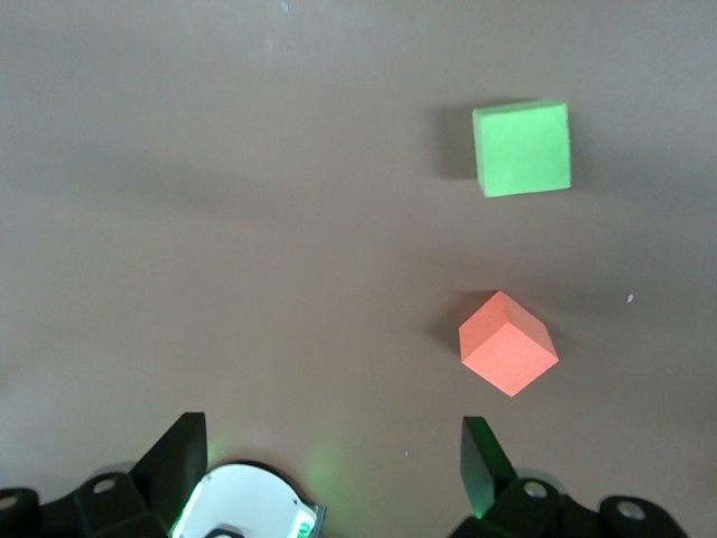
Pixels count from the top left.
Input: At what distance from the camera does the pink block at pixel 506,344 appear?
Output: 38.4cm.
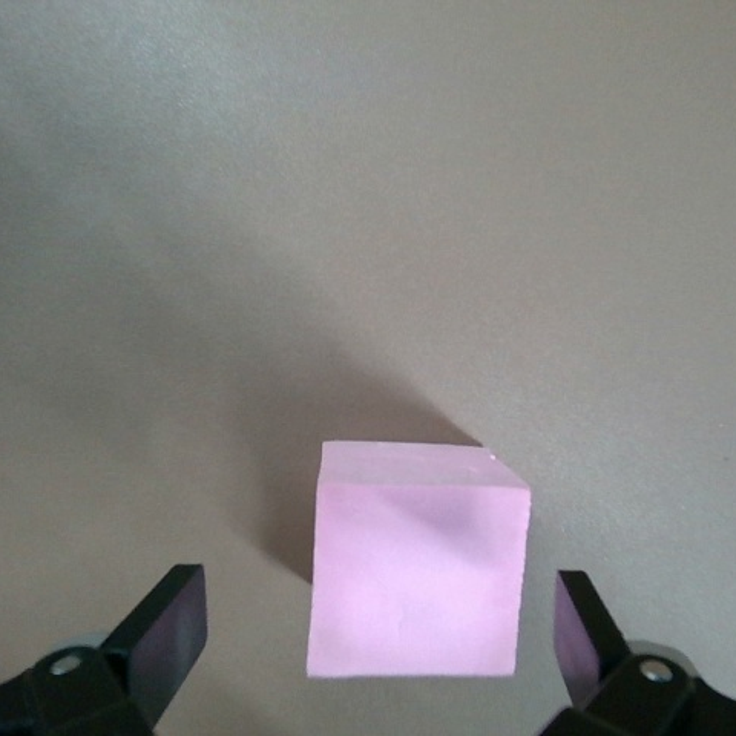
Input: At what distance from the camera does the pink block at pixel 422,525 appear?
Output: 16.7cm.
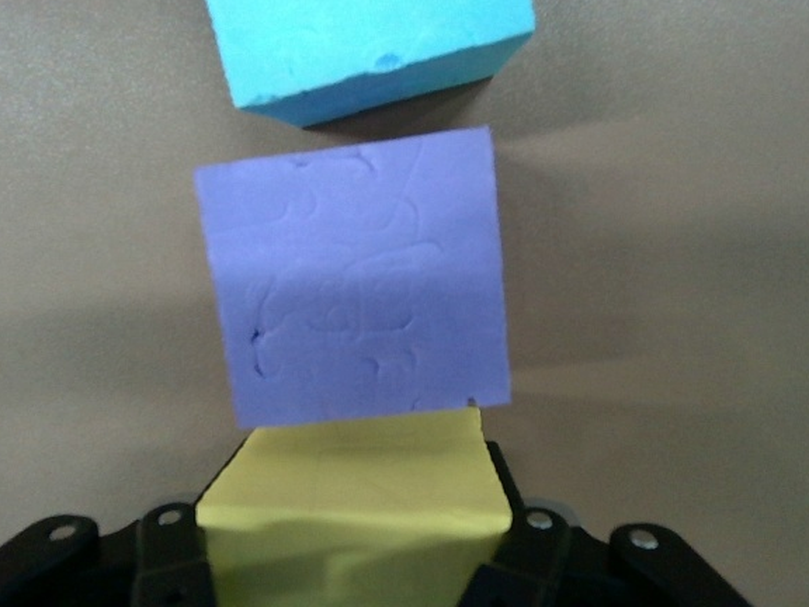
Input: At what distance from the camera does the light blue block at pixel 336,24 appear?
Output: 10.5cm.
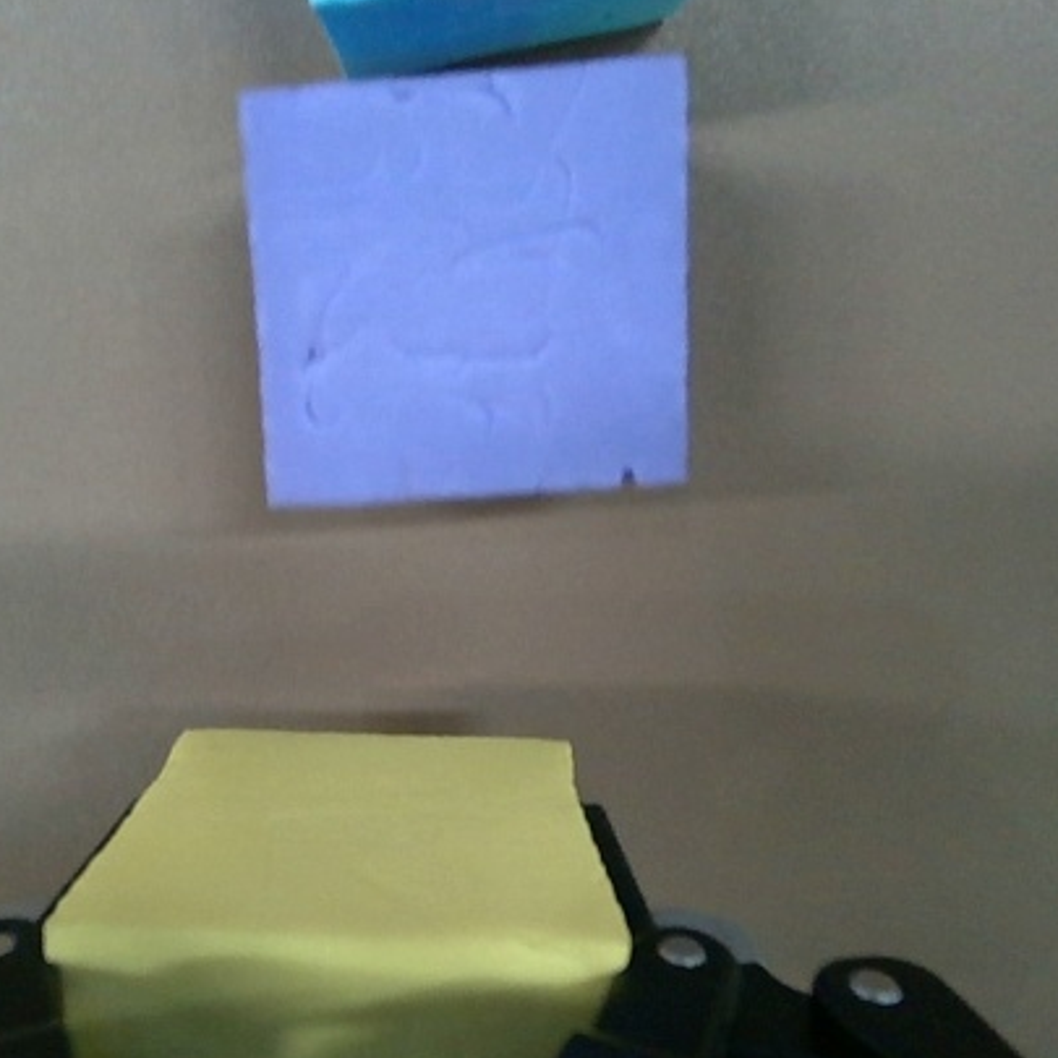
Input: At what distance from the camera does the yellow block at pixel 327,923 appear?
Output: 11.1cm.
